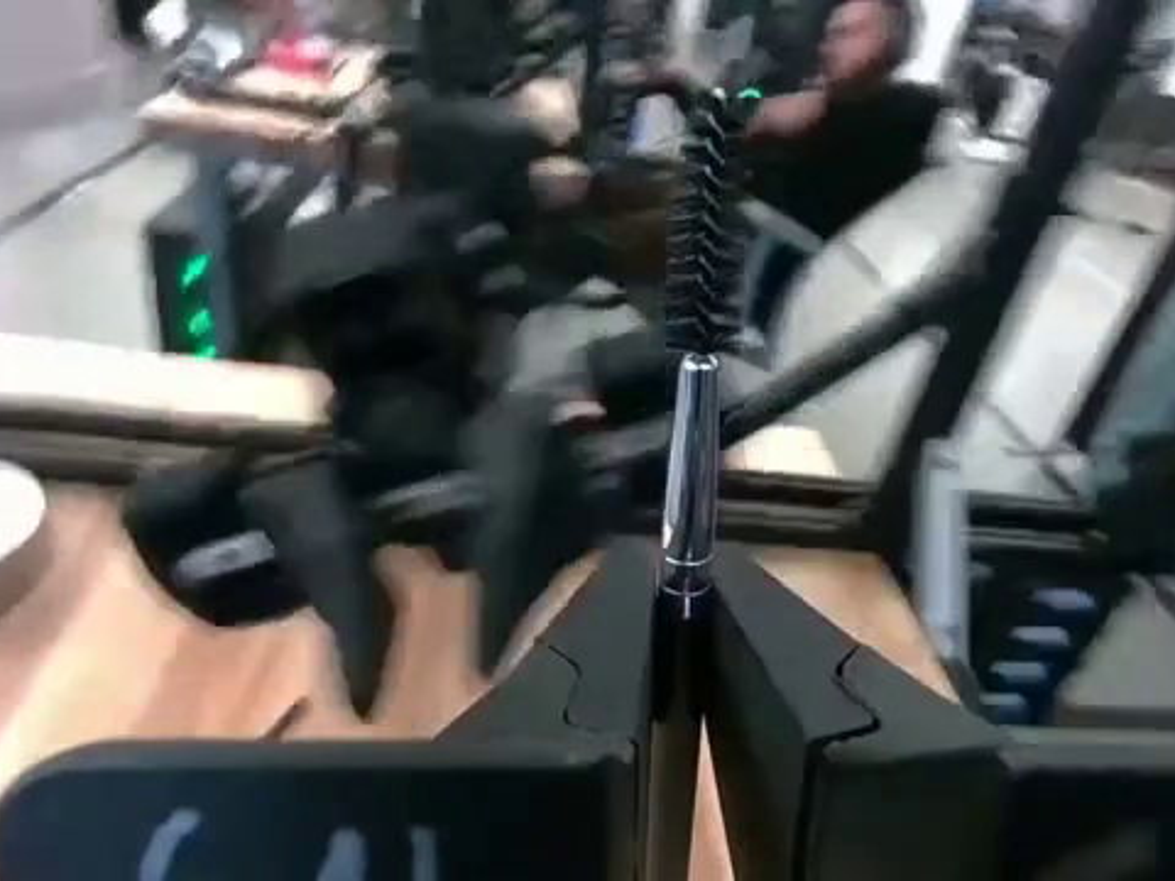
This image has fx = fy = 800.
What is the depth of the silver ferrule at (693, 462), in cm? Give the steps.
Real span ≈ 2.8 cm
Edge pixels: (684, 593), (702, 356)
Span in pixels = √((702 - 684)² + (593 - 356)²) = 238 px
Distance from the camera = focal length × real span / span in pixels = 800 × 2.8 / 238 = 9.4 cm
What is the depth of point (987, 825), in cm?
3.9
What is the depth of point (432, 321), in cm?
24.3
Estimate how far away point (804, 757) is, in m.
0.062
